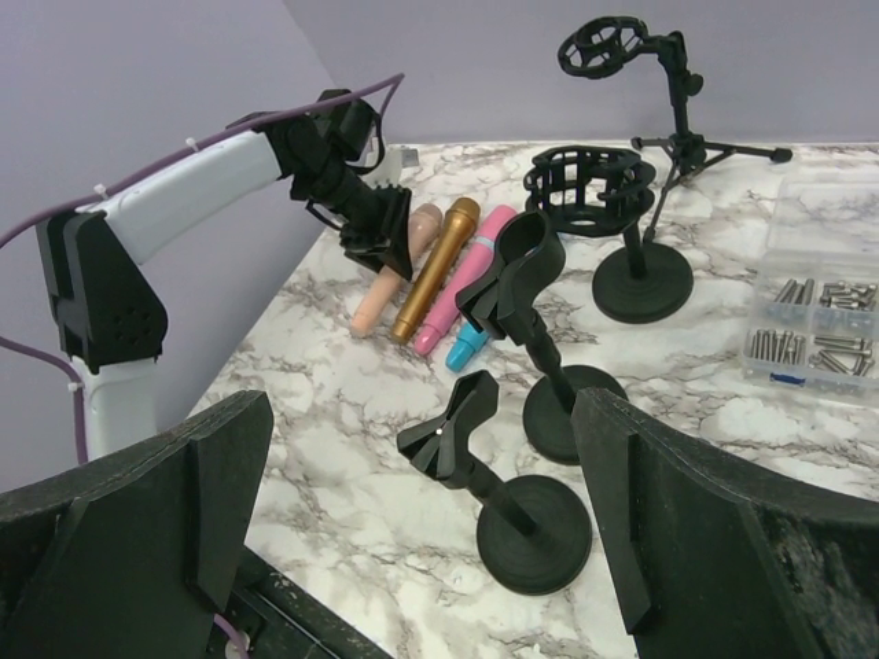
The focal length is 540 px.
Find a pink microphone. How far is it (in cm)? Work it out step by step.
Position in the image: (441, 319)
Opposite edges: (420, 353), (508, 206)
Span in the image = sqrt((508 - 420)^2 + (353 - 206)^2) = 171 px
Physical span ≈ 23.4 cm
Depth = focal length * physical span / span in the image = 540 * 23.4 / 171 = 73.9 cm
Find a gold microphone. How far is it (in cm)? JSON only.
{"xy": [462, 218], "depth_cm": 75.9}
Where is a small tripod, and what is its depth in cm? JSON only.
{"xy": [609, 41], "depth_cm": 58.0}
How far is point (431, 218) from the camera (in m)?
0.79
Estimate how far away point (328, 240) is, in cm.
93.2
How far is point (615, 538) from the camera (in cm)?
11.6
